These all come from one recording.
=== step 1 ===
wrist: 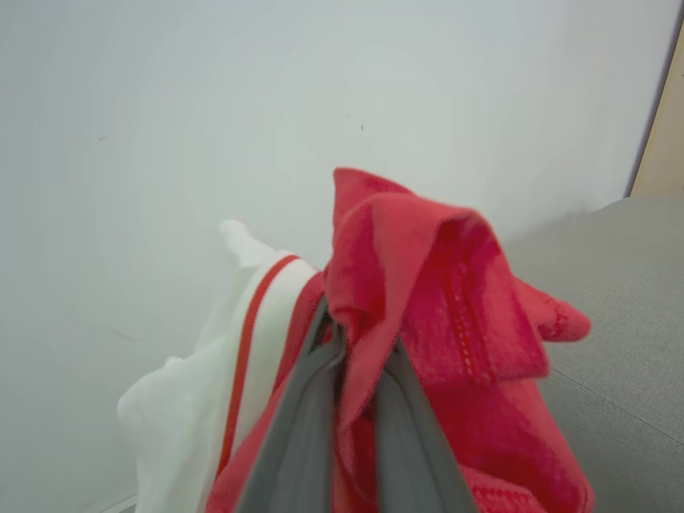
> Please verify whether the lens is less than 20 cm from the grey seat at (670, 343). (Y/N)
N.
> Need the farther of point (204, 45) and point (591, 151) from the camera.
Point (591, 151).
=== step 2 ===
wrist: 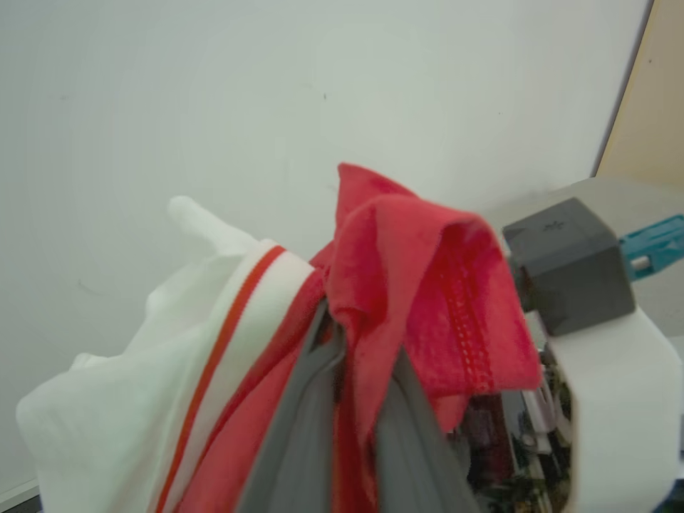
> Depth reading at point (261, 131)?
55.1 cm.
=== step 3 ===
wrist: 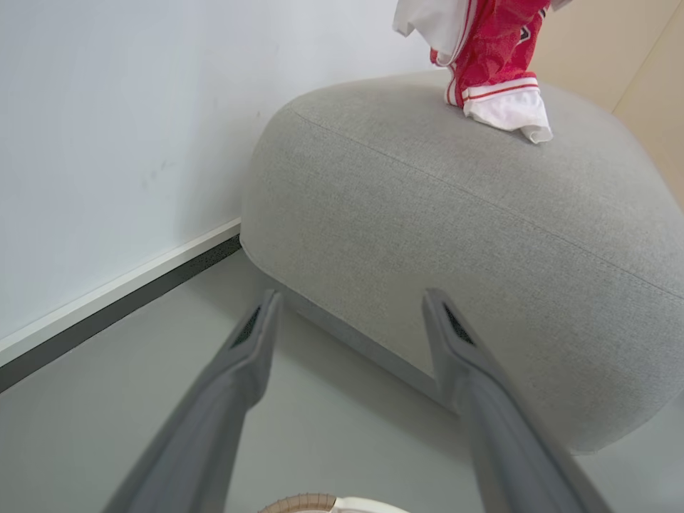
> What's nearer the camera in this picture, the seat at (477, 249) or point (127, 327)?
The seat at (477, 249).
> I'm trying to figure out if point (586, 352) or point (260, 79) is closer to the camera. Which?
Point (586, 352).
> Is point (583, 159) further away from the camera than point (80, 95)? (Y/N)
Y.
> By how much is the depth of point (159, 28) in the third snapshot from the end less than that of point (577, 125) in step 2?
87.7 cm.
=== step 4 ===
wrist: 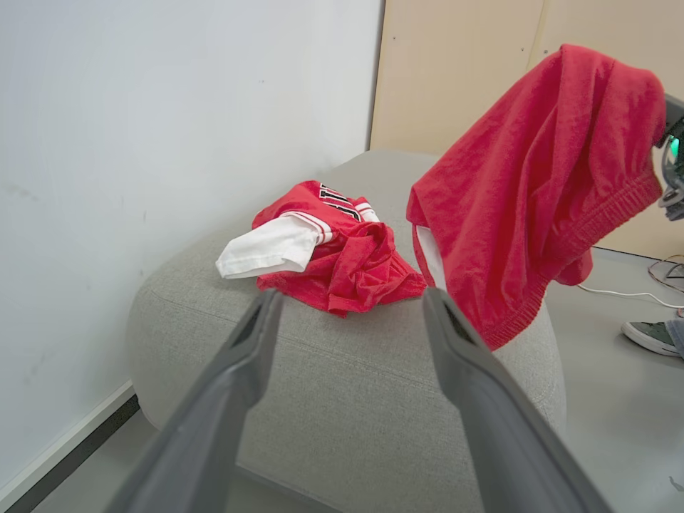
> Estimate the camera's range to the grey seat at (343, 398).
35.3 cm.
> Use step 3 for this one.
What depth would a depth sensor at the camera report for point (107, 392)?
42.0 cm.
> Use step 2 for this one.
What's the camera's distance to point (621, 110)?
125.2 cm.
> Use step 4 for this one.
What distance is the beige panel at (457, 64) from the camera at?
132.6 cm.
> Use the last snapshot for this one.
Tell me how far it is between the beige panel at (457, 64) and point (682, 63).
73.3 cm.
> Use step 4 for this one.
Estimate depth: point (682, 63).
110.2 cm.
